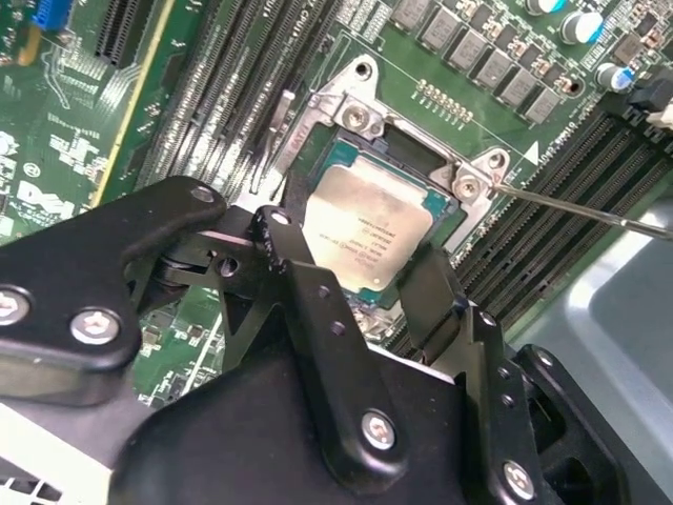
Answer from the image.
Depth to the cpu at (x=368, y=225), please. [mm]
152 millimetres.

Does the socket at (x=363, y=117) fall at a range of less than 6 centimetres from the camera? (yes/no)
No.

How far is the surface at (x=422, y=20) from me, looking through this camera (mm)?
123 millimetres.

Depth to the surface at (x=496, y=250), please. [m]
0.16 metres.

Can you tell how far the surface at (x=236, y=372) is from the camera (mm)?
68 millimetres.

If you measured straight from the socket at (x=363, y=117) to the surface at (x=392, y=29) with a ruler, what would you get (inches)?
1 inch.

